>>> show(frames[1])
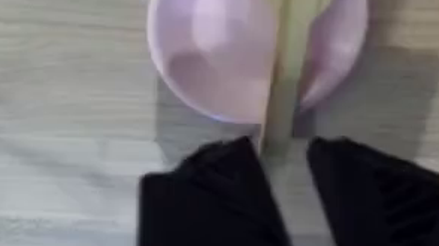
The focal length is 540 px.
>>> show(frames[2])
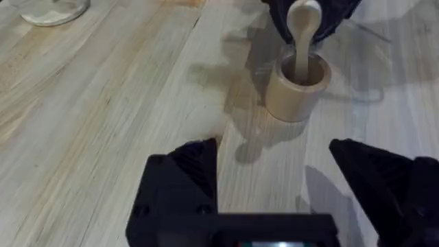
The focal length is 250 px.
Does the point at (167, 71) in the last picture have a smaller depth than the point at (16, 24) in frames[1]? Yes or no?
no
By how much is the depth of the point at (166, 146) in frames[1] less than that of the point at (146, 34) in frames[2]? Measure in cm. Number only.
12.9
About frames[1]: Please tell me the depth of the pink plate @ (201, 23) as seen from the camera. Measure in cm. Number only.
20.6
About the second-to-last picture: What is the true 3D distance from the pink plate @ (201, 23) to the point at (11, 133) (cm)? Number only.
9.8
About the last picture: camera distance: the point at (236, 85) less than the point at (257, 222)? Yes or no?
no
